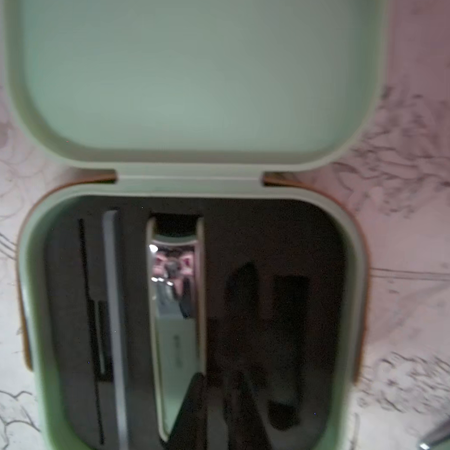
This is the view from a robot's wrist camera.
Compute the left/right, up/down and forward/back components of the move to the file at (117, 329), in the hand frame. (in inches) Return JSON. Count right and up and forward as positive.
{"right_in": -1.4, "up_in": 0.6, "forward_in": 0.4}
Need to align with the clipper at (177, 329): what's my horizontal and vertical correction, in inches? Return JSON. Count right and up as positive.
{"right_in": -0.6, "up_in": 0.6}
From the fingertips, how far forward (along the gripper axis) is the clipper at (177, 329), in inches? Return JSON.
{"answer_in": 0.3}
